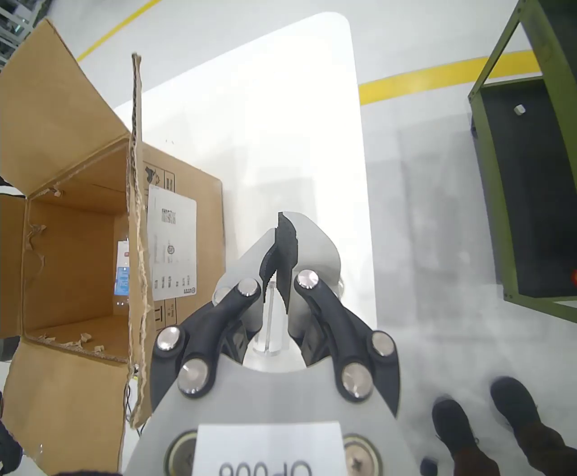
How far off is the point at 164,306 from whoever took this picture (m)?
Around 0.238 m.

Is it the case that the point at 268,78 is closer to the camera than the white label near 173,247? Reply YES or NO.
NO.

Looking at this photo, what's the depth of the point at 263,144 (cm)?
Around 34.6 cm.

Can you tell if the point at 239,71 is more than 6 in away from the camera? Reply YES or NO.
YES.

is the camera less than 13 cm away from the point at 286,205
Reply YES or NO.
NO.

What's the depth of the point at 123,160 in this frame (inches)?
Around 10.6 in.

